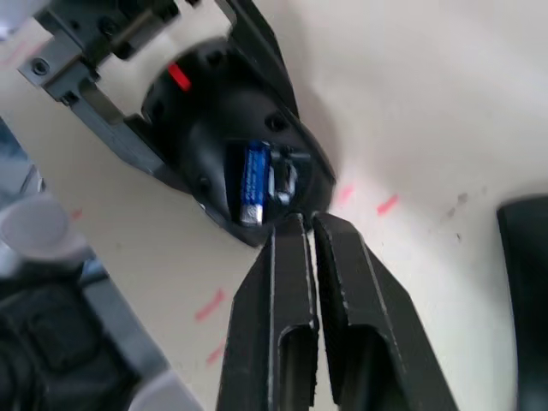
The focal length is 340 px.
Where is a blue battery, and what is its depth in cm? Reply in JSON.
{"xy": [258, 151], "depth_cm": 15.4}
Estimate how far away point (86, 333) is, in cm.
32.7
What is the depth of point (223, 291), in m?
0.180
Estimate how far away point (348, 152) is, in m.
0.172
